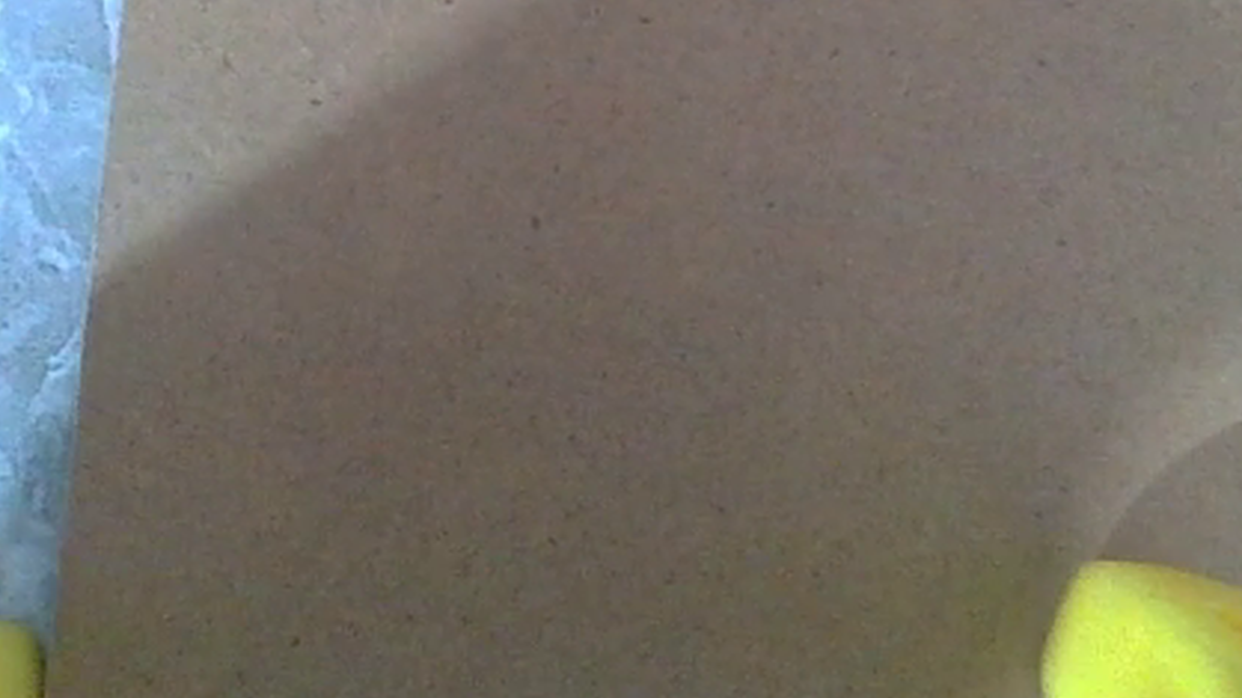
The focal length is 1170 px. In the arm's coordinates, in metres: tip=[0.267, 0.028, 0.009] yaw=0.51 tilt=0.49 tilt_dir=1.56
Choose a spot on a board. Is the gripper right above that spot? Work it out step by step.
Board: pixel (747, 81)
Going straight down, the gripper lands at: (538, 639)
Gap right in the picture ≈ 0.014 m
Gap up in the picture ≈ 0.044 m
Picture right, in the arm's axes = (cos(yaw), sin(yaw)) = (cos(0.51), sin(0.51)) = (0.873, 0.488)
Picture up, in the arm's axes = (-sin(yaw), cos(yaw)) = (-0.488, 0.873)
Move = gap right × picture right + gap up × picture up = 0.014 × (0.873, 0.488) + 0.044 × (-0.488, 0.873) = (-0.009, 0.045) m
Target = tip + move = (0.267, 0.028) + (-0.009, 0.045) = (0.258, 0.073) m
Distance to move = √((-0.009)² + 0.045²) = 0.046 m
Lined up (within 0.02 m)? 0.046 ≥ 0.02, so no
